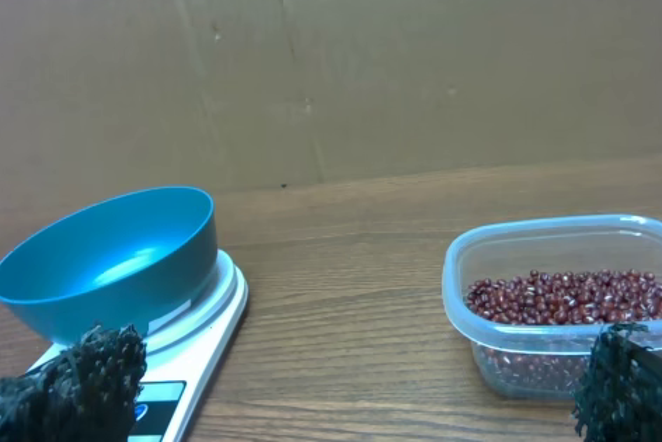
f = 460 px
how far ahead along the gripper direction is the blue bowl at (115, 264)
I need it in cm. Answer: 28.6 cm along the approach axis.
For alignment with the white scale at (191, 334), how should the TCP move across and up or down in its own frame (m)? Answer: Move 0.141 m left and 0.182 m down.
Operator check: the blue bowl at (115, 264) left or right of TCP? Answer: From what I can see, left.
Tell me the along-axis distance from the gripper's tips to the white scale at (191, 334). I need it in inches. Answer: Approx. 8.0 in.
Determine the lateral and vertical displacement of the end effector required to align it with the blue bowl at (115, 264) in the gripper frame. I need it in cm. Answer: The gripper should go 24.2 cm left and 17.3 cm down.
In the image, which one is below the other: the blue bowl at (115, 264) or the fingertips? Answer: In the image, the fingertips are below the blue bowl at (115, 264).
